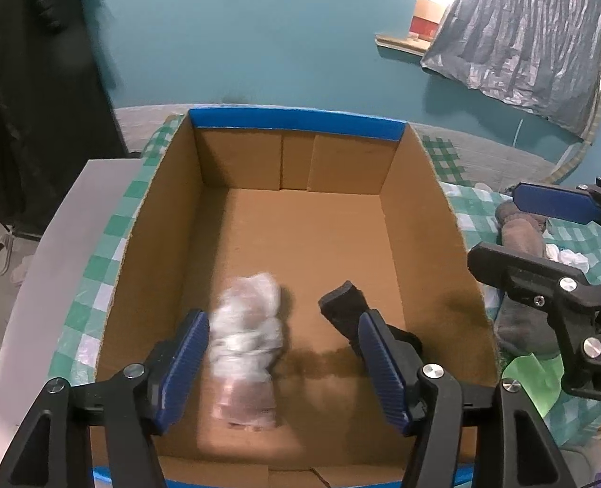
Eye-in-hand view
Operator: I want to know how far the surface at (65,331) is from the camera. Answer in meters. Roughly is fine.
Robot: The depth is 0.21 meters.
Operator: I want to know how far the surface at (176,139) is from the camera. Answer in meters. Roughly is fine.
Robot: The depth is 0.23 meters.
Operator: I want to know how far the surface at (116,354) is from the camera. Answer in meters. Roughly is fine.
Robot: The depth is 0.13 meters.
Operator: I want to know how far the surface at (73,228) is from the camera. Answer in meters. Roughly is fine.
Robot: The depth is 0.28 meters.
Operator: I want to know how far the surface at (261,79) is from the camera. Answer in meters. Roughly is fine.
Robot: The depth is 0.88 meters.
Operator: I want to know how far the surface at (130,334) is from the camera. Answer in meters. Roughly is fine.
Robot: The depth is 0.15 meters.
